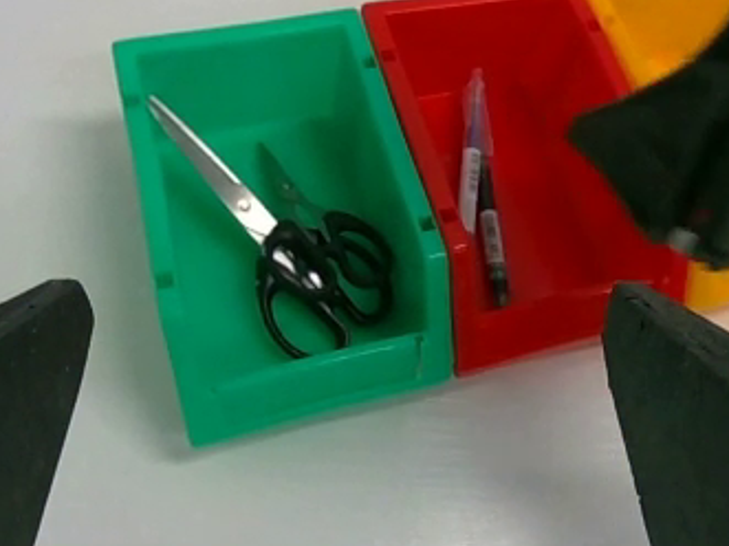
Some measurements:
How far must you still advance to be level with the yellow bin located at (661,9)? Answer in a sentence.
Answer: It's 303 millimetres.
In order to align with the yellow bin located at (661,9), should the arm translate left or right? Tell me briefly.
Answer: Right for the yellow bin located at (661,9).
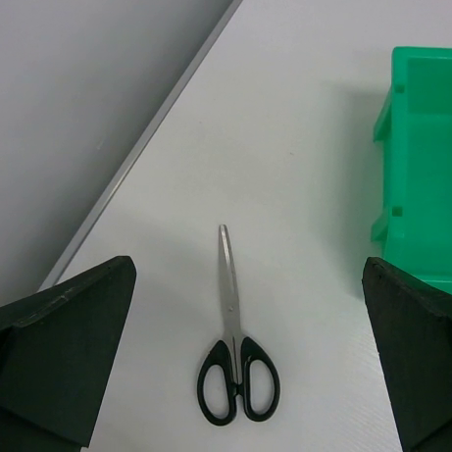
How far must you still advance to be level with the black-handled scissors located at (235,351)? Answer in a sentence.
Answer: It's 29 millimetres.
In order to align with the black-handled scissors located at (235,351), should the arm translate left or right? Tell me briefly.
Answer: Left for the black-handled scissors located at (235,351).
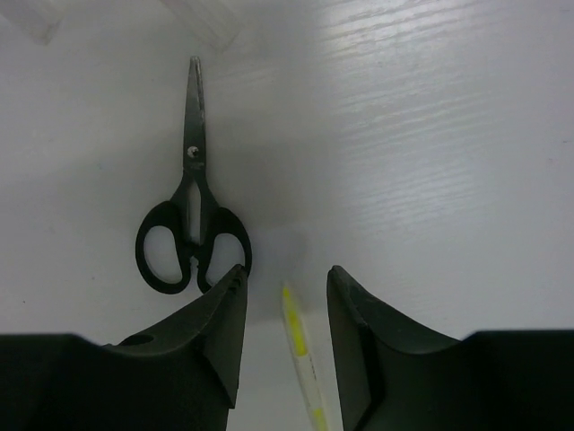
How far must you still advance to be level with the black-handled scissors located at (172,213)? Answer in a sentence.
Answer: It's 31 millimetres.
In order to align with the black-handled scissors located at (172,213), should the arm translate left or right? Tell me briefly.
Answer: Left for the black-handled scissors located at (172,213).
